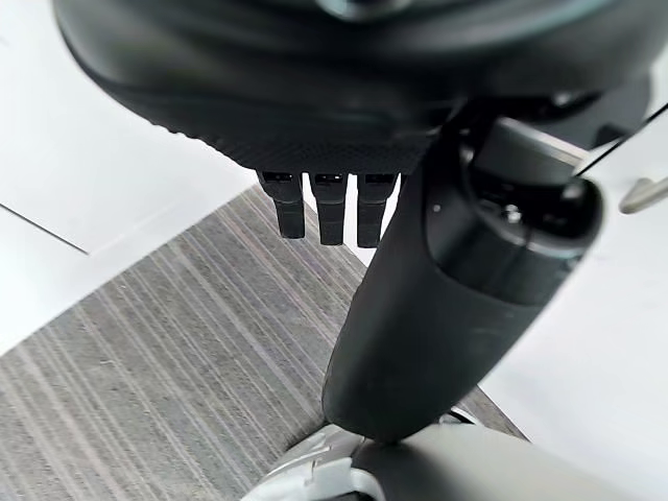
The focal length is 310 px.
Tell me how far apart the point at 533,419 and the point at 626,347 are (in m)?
0.30

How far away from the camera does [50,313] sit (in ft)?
1.82

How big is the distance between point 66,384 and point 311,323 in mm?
443

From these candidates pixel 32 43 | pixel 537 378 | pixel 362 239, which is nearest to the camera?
pixel 362 239

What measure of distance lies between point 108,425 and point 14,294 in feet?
0.85

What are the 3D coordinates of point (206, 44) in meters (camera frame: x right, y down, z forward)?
(-0.018, -0.028, 0.040)

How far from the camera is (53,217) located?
1.386 feet

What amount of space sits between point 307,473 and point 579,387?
1.338 ft

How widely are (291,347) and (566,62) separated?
60.6 cm

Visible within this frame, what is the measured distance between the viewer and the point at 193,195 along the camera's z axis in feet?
1.91

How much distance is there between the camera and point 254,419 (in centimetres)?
55.7

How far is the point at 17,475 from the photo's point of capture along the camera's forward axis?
495 mm

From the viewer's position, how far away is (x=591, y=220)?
0.152 ft

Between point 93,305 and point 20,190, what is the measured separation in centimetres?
28.4

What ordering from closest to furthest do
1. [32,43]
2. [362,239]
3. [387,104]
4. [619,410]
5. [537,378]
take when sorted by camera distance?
[387,104] < [362,239] < [32,43] < [619,410] < [537,378]

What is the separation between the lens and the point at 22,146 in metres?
0.33

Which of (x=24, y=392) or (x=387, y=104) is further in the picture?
(x=24, y=392)

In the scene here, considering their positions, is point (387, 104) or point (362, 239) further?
point (362, 239)

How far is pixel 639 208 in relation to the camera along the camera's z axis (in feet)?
0.62

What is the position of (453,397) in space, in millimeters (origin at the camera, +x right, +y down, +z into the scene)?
(22, 28, 66)

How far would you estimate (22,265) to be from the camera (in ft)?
1.45

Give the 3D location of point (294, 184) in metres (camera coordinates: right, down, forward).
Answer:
(-0.018, -0.027, 0.103)

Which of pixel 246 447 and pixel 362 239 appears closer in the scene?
pixel 362 239
